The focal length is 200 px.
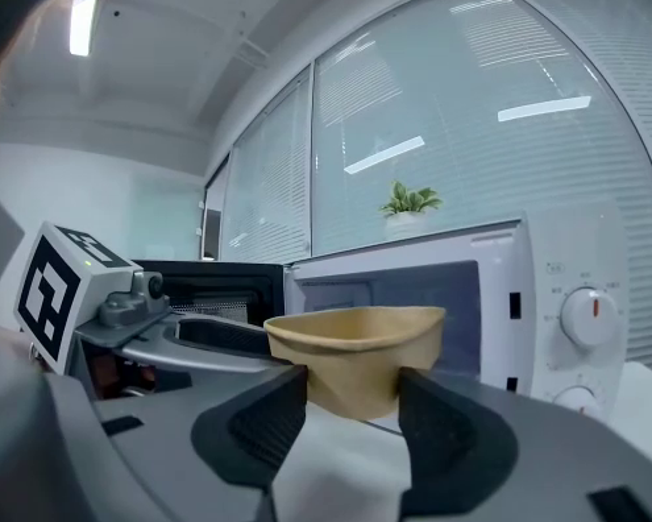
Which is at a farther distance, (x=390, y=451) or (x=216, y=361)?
(x=390, y=451)

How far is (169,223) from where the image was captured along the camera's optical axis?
198.0 cm

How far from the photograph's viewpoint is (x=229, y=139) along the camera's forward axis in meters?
1.739

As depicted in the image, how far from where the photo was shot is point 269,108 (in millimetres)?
1280

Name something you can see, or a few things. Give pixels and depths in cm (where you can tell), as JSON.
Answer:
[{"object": "container", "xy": [356, 353], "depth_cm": 8.9}, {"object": "dial panel", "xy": [588, 322]}]

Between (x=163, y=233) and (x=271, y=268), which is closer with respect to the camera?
(x=271, y=268)

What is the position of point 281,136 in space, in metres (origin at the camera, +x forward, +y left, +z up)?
(1.066, 0.272, 0.727)

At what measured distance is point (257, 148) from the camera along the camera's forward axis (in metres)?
1.287

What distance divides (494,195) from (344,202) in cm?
45.8

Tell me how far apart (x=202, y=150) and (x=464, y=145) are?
306.4cm

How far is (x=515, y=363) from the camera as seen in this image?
116 mm

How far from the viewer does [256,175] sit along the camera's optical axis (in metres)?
1.225

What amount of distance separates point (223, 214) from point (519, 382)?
1889 millimetres

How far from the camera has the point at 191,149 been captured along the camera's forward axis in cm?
225.0

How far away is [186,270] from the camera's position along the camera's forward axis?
0.829 ft

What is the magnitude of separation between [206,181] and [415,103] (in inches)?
97.75

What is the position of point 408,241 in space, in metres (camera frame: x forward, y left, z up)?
(0.202, -0.089, 0.021)

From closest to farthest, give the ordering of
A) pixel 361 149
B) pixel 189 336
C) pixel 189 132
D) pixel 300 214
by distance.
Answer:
pixel 189 336, pixel 361 149, pixel 300 214, pixel 189 132
